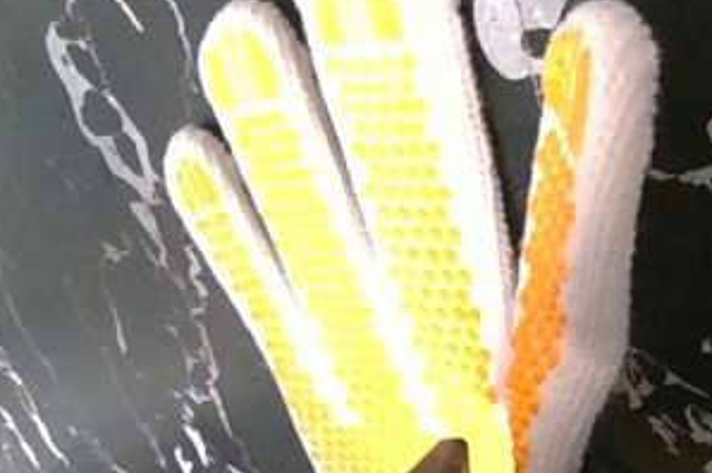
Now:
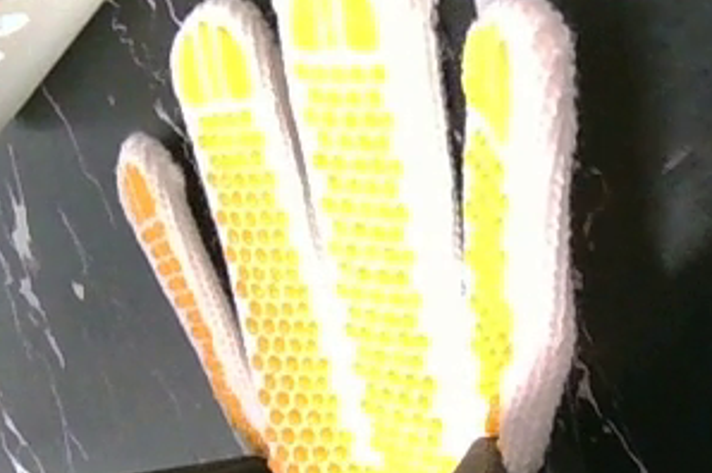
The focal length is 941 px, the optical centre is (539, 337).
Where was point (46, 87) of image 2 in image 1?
out of view
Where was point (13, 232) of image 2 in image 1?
out of view
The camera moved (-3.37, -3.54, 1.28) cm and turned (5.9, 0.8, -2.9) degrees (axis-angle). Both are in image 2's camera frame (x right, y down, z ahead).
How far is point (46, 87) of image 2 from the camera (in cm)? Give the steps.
Same point in image 1: out of view, so can't triangulate
Estimated depth ≈ 20.7 cm
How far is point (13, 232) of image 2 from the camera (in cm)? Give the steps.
Same point in image 1: out of view, so can't triangulate
Estimated depth ≈ 24.7 cm
